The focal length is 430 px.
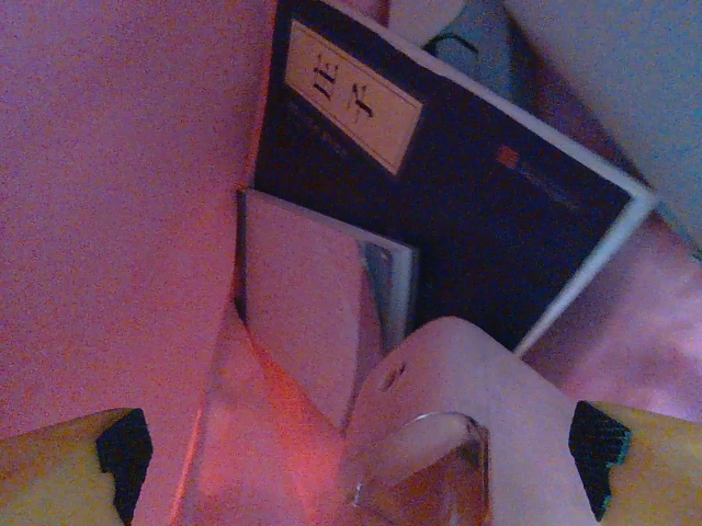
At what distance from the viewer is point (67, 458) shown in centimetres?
7.0

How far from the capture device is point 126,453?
0.086 metres

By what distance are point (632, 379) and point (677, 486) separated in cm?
14.8

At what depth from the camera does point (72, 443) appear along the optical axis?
2.90 inches

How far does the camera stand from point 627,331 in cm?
19.1

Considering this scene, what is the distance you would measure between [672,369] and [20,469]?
221mm

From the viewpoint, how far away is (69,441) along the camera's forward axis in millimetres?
75

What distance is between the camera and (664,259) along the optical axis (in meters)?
0.181

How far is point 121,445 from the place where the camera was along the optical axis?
0.084 meters

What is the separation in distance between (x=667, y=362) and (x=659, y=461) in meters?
0.142

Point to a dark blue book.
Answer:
(483, 219)

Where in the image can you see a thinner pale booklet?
[307, 307]

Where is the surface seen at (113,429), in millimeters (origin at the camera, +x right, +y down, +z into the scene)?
(-46, 32, 82)

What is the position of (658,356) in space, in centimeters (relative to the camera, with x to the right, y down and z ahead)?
(13.2, 4.1, 18.4)

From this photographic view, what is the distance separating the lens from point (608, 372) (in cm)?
19.7
